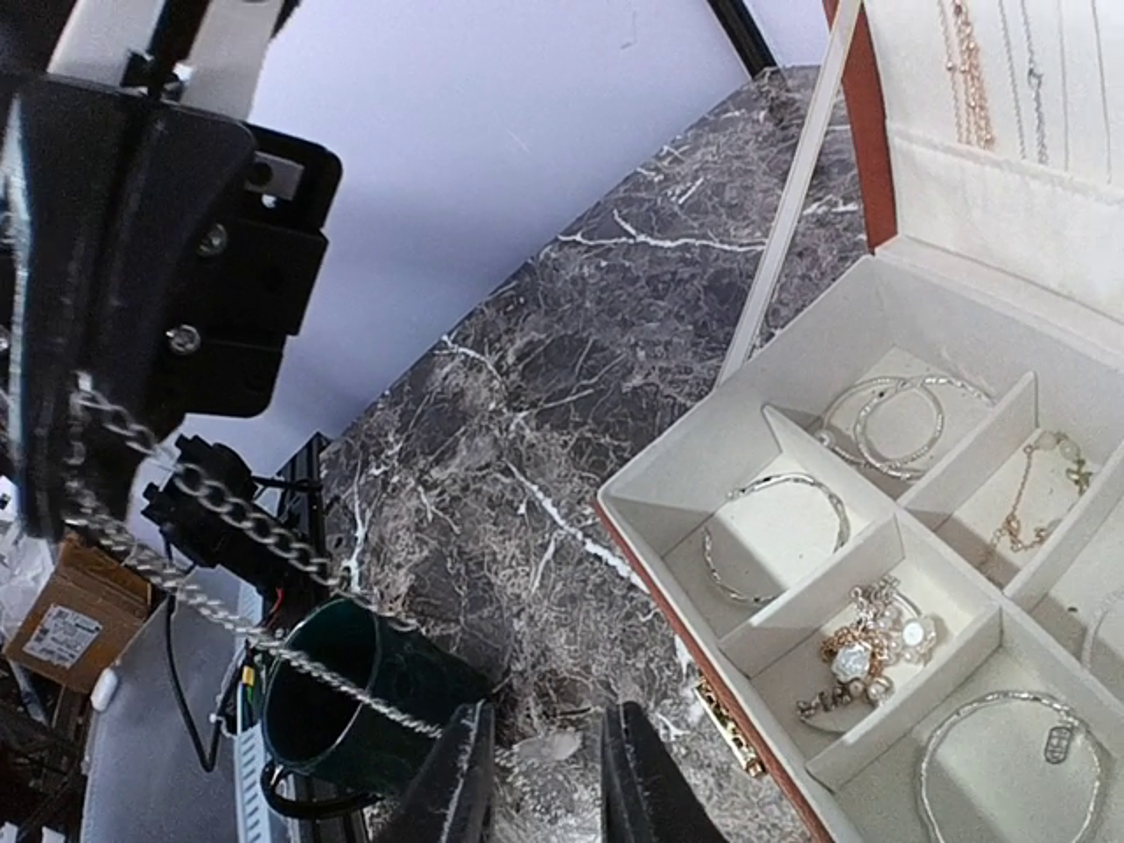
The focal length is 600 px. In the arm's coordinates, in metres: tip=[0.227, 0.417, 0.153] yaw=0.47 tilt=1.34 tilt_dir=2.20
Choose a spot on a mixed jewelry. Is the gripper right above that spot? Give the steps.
Mixed jewelry: pixel (891, 633)
Spot straight below the gripper: (547, 727)
Offset right in the image: about 0.060 m
Offset up in the image: about 0.052 m
Image right, in the arm's axes = (cos(yaw), sin(yaw)) = (cos(0.47), sin(0.47)) = (0.892, 0.453)
Image up, in the arm's axes = (-sin(yaw), cos(yaw)) = (-0.453, 0.892)
Move = offset right * image right + offset up * image up = 0.060 * (0.892, 0.453) + 0.052 * (-0.453, 0.892) = (0.030, 0.074) m
Target = tip + move = (0.227, 0.417) + (0.030, 0.074) = (0.257, 0.491) m
Length of the move = sqrt(0.030^2 + 0.074^2) = 0.080 m
Lined up (within 0.02 m)? 0.080 >= 0.02, so no
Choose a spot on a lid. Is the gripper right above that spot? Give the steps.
Lid: pixel (986, 106)
Spot straight below the gripper: (547, 727)
Offset right in the image: about 0.177 m
Offset up in the image: about 0.157 m
Image right, in the arm's axes = (cos(yaw), sin(yaw)) = (cos(0.47), sin(0.47)) = (0.892, 0.453)
Image up, in the arm's axes = (-sin(yaw), cos(yaw)) = (-0.453, 0.892)
Move = offset right * image right + offset up * image up = 0.177 * (0.892, 0.453) + 0.157 * (-0.453, 0.892) = (0.087, 0.220) m
Target = tip + move = (0.227, 0.417) + (0.087, 0.220) = (0.314, 0.637) m
Length of the move = sqrt(0.087^2 + 0.220^2) = 0.237 m
Lined up (within 0.02 m)? 0.237 >= 0.02, so no
